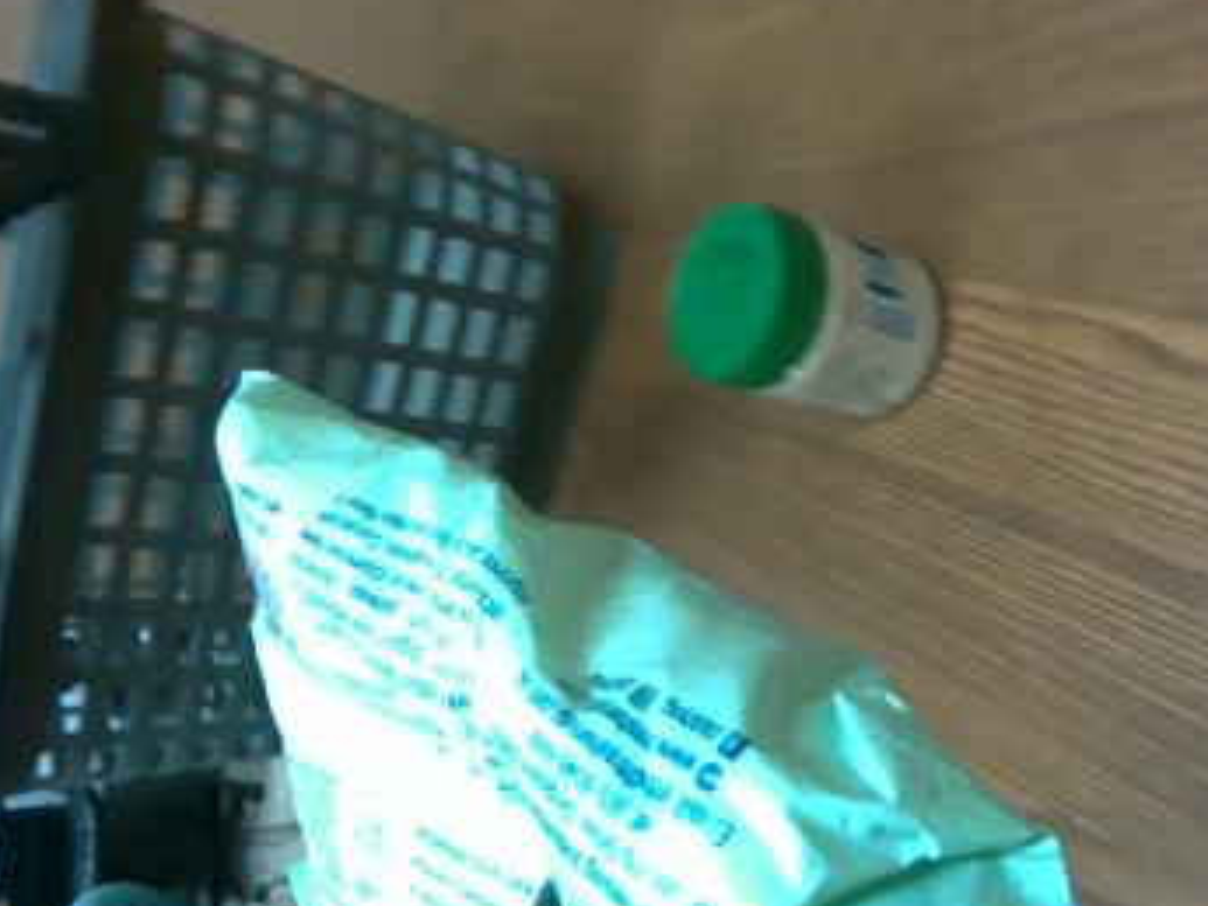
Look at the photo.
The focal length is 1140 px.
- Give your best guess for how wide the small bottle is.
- It measures about 6.0 cm.
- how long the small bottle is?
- It measures roughly 9.9 cm.
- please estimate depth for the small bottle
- Close to 38.9 cm.
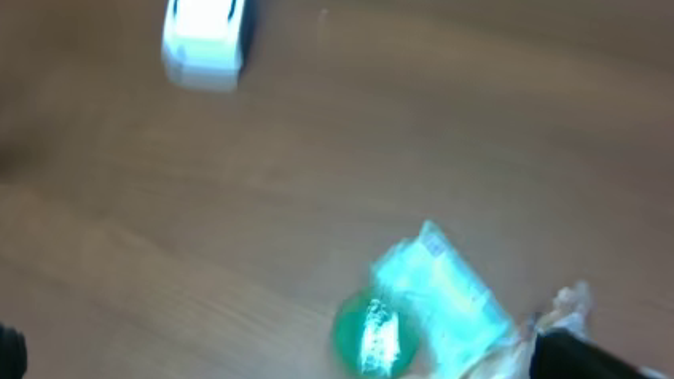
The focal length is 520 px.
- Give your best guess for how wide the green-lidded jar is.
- It measures about 6.4 cm.
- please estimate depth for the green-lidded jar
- Close to 39.1 cm.
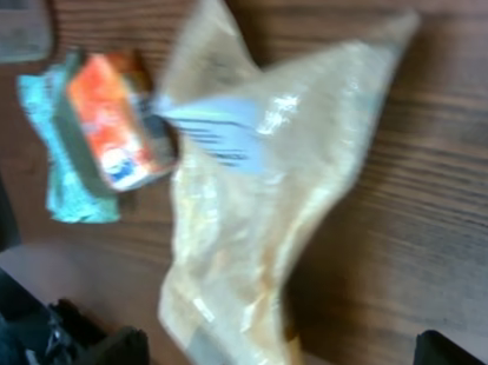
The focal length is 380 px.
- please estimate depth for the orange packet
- Close to 21.6 cm.
